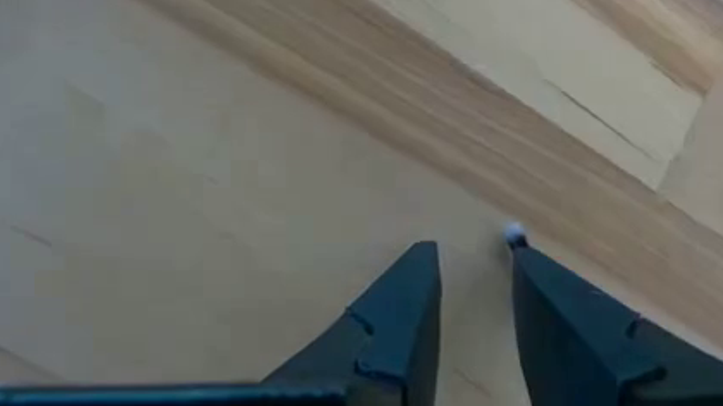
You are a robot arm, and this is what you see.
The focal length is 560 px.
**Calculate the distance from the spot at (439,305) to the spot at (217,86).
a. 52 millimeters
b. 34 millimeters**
a. 52 millimeters

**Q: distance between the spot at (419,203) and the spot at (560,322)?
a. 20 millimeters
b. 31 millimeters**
b. 31 millimeters

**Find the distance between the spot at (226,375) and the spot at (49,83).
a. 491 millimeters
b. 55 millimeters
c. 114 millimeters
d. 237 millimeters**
b. 55 millimeters

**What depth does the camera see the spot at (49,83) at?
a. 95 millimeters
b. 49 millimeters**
a. 95 millimeters

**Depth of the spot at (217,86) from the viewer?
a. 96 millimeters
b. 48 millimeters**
a. 96 millimeters

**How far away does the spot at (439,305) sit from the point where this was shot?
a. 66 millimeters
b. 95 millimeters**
b. 95 millimeters

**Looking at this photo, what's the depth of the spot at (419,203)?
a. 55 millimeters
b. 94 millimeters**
b. 94 millimeters

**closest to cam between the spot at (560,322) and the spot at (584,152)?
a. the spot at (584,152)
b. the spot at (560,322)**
b. the spot at (560,322)

